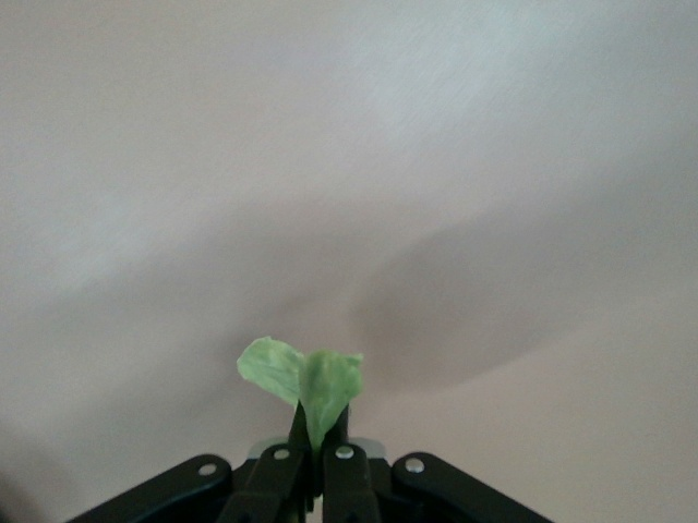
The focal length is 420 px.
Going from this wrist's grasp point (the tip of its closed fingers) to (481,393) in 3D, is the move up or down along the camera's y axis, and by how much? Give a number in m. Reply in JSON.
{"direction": "down", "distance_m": 0.026}

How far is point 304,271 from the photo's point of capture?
25.8cm

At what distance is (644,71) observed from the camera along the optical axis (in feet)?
0.73

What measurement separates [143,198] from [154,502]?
0.20 m

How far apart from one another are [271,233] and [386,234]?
0.07 m

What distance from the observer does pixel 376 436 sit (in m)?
0.29

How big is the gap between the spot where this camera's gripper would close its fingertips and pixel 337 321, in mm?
105

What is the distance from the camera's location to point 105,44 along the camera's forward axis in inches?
9.01

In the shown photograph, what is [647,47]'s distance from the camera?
8.68 inches

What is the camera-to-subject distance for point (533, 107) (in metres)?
0.23

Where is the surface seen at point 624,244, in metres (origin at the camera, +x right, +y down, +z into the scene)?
(0.162, -0.011, 0.248)

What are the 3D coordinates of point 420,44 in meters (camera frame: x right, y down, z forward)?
(0.037, -0.117, 0.224)

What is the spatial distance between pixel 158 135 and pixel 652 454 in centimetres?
37.8

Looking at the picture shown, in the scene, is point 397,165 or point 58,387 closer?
point 397,165

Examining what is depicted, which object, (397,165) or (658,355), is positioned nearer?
(397,165)

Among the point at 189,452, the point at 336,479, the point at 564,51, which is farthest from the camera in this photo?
the point at 189,452

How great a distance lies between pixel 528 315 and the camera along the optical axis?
0.26 meters

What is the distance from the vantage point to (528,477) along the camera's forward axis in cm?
29.2

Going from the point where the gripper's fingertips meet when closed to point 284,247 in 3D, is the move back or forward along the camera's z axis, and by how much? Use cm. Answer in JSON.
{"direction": "forward", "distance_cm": 9.1}

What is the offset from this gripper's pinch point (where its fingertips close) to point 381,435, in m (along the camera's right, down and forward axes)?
(0.031, 0.057, 0.122)

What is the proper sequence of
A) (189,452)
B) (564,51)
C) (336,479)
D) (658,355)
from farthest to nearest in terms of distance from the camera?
(189,452), (658,355), (564,51), (336,479)

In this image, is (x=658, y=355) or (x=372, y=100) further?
(x=658, y=355)

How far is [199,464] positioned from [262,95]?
19.2cm

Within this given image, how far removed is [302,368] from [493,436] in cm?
19.2

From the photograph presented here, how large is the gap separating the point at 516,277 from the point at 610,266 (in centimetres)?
5.6

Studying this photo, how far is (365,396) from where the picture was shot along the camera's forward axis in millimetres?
279

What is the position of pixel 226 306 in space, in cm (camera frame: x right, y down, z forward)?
(-7.9, 2.7, 26.6)
